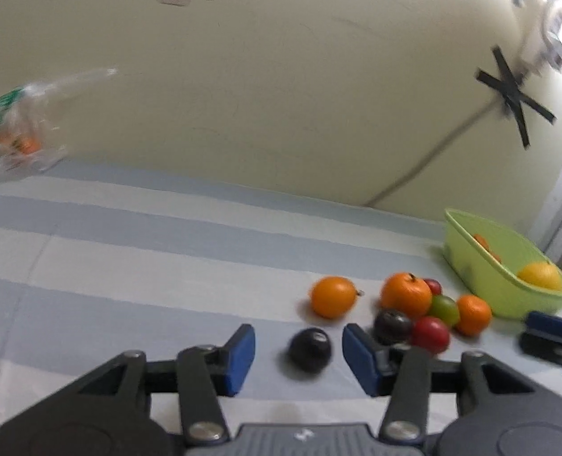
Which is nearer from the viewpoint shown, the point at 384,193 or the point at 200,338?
the point at 200,338

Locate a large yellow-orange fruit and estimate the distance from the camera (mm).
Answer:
(539, 274), 300 mm

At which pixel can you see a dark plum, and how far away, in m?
(393, 326), 0.214 m

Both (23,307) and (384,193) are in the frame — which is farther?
(384,193)

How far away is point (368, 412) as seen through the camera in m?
0.17

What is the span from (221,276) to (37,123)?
0.30m

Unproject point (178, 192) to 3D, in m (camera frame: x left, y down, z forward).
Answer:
(0.114, -0.040, 0.359)

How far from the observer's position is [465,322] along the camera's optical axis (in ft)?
0.81

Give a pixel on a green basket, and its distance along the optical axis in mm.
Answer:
(497,281), 280 mm

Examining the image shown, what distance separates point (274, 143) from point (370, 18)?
0.21 metres

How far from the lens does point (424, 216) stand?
52.4 centimetres

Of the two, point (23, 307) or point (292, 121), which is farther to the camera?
point (292, 121)

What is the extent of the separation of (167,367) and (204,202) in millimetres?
271

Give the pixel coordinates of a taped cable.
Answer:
(514, 96)

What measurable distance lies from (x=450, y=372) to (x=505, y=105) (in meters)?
0.53

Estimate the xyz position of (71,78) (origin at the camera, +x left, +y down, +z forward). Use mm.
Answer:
(255, -185, 314)

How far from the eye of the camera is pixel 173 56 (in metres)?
0.34

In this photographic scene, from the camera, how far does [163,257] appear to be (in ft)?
0.81

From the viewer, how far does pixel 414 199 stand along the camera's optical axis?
502 mm

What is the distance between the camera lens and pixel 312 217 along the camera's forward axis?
393 millimetres

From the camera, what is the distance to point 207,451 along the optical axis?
4.8 cm
